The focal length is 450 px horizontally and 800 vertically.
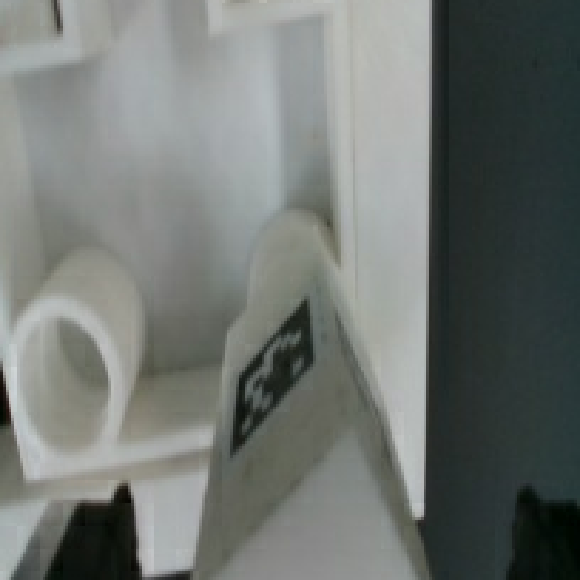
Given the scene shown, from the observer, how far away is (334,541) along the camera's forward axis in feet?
0.229

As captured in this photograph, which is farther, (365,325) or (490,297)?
(490,297)

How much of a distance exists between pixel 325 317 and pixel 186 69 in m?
0.074

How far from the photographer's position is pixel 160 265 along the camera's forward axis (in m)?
0.151

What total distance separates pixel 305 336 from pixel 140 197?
77 mm

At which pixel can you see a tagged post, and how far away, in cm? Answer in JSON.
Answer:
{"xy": [280, 393], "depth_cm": 8.8}

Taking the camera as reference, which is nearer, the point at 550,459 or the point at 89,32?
the point at 89,32

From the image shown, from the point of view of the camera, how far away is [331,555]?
0.070m

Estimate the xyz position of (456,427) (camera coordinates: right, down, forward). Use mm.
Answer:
(64, 30, 172)

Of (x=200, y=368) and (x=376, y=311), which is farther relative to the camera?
(x=200, y=368)

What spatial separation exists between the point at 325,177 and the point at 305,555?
9.0 centimetres

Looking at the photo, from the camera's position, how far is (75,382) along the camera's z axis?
0.502 feet

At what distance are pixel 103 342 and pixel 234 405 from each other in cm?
5.0

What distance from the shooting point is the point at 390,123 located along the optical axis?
119mm

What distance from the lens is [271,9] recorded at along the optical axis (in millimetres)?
115

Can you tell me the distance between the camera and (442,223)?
155 millimetres

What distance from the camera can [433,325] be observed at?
6.40 inches

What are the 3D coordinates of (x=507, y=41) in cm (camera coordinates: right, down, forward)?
(7.0, -4.5, 14.4)
